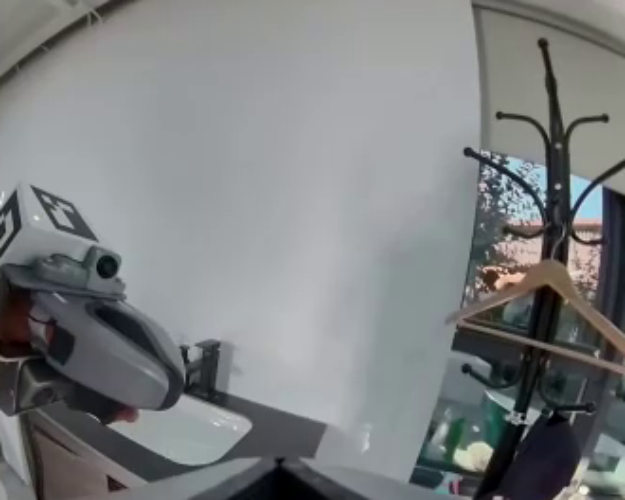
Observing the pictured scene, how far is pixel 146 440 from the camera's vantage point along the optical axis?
46.7cm

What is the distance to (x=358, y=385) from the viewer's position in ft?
2.356

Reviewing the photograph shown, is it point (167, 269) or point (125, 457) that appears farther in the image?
point (167, 269)

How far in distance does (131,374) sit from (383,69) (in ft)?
3.327

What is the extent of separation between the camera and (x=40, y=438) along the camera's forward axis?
1.268 ft

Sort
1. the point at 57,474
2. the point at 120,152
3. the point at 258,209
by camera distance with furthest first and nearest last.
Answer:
the point at 120,152 > the point at 258,209 > the point at 57,474

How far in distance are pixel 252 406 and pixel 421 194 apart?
769 millimetres

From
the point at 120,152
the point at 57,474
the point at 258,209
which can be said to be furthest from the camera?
the point at 120,152

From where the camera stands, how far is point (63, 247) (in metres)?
0.151

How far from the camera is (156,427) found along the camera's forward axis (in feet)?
1.728

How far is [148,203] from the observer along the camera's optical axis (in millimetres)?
938

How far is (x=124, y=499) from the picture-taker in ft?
0.162

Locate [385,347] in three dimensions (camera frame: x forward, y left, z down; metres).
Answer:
(0.724, -0.199, 0.254)

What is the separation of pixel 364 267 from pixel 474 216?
1.075 ft

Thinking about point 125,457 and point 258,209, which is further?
point 258,209

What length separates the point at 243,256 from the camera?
0.837m

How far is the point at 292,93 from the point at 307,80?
0.214 feet

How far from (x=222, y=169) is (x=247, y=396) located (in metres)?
0.721

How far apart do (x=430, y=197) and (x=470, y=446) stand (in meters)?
1.259

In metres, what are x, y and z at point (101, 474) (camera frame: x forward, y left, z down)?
(0.347, 0.407, 0.413)

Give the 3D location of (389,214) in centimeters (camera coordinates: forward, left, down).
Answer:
(77.8, -20.5, -9.7)

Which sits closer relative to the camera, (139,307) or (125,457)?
(125,457)

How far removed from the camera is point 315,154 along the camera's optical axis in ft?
2.769
